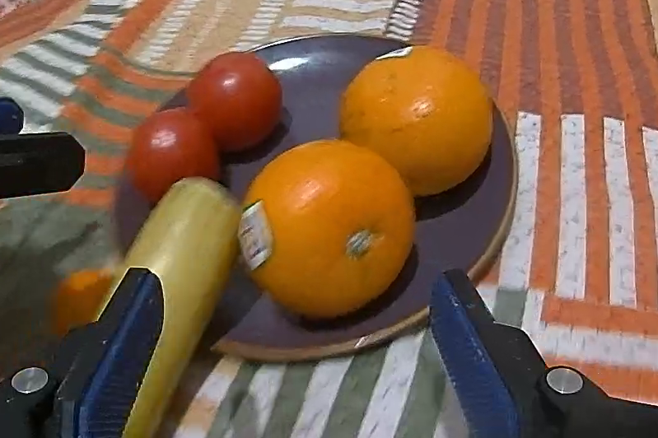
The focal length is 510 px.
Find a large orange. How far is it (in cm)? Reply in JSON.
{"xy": [329, 213], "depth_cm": 16.1}
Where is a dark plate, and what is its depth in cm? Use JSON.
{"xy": [461, 225], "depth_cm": 19.9}
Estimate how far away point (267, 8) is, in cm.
36.3
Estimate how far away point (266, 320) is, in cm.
19.1
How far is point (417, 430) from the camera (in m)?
0.147
